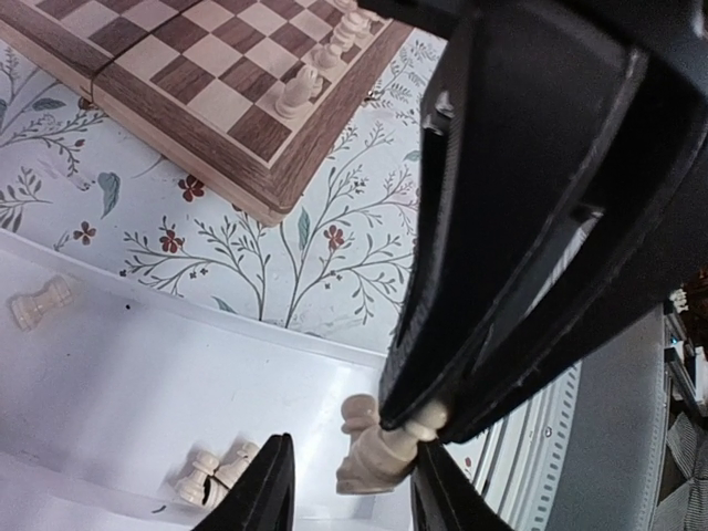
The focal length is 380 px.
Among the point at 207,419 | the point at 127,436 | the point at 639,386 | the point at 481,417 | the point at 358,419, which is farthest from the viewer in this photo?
the point at 639,386

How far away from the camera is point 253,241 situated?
21.7 centimetres

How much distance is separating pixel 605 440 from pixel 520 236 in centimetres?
48.5

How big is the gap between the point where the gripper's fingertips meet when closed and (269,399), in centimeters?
11.2

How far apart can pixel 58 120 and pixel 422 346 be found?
0.240m

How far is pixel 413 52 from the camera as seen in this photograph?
363 mm

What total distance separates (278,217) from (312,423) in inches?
4.71

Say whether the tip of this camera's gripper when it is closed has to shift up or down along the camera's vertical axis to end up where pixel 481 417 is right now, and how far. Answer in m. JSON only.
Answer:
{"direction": "up", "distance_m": 0.020}

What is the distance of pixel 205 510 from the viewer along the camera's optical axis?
148 millimetres

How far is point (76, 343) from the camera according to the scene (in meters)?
0.150

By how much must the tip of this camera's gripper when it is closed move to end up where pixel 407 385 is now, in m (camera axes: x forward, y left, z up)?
(-0.027, -0.010, 0.029)

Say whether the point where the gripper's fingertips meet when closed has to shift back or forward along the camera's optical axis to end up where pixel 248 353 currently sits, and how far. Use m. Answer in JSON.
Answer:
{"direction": "forward", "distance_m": 0.102}

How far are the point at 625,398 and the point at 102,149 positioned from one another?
2.087 feet

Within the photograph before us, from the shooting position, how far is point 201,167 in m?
0.196

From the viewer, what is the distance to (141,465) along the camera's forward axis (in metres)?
0.149

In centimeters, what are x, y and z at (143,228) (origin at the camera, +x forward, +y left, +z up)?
(18.5, 11.4, 1.7)

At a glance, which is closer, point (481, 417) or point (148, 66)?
point (481, 417)

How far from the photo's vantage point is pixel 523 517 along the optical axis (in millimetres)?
260

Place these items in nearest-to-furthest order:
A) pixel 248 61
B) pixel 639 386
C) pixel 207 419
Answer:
1. pixel 207 419
2. pixel 248 61
3. pixel 639 386

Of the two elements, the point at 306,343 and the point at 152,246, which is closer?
the point at 152,246

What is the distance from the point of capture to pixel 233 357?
19.0 centimetres

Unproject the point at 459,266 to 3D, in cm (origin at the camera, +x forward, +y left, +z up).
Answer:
(5.2, -1.6, -0.1)

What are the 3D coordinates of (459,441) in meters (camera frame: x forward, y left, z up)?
(0.074, -0.024, -0.040)

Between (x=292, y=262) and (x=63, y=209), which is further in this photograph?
(x=292, y=262)

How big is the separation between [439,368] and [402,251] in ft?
0.695

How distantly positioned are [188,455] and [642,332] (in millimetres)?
662

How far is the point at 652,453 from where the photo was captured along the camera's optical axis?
442mm
